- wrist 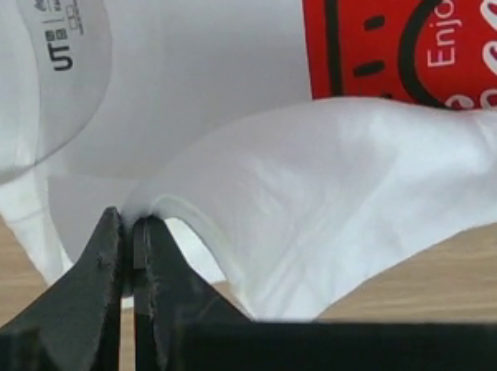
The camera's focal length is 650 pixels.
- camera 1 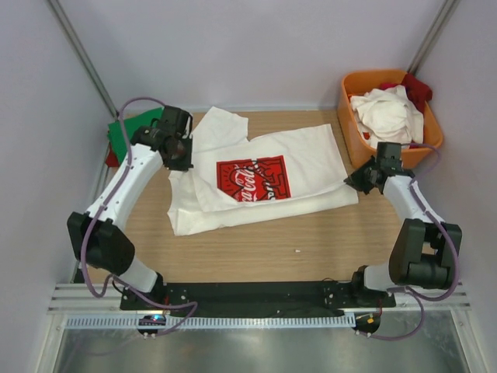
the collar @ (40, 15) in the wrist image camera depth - 29.5 centimeters
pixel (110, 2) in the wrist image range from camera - 29.7 centimeters
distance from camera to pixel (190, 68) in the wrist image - 31.6 centimeters
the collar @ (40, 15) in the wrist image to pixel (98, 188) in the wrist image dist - 9.4 centimeters
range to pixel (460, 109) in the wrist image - 34.4 centimeters
